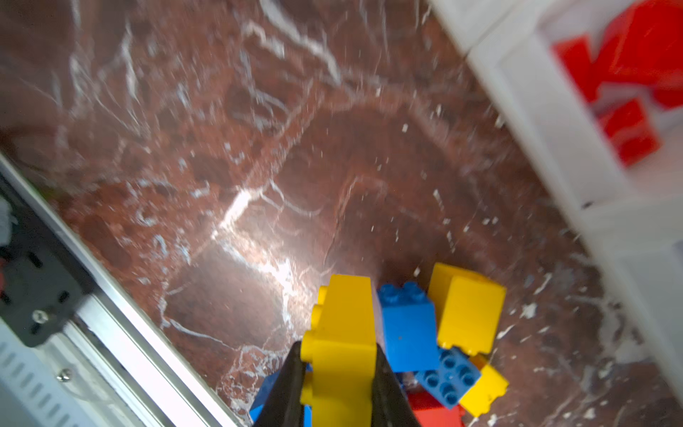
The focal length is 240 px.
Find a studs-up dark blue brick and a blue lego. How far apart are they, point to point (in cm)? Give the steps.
Studs-up dark blue brick: at (409, 316), depth ≈ 14.7 cm
Blue lego: at (449, 381), depth ≈ 16.0 cm
Difference across the image ≈ 5.5 cm
Depth difference = 16.0 − 14.7 = 1.3 cm
Straight-line distance = √(difference across the image² + depth difference²) = √(5.5² + 1.3²) = 5.7 cm
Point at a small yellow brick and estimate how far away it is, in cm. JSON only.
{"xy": [468, 298], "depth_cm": 14.4}
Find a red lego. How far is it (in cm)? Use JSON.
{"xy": [425, 406], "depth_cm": 16.7}
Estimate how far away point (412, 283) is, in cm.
17.2
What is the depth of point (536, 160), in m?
0.140
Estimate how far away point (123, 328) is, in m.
0.193
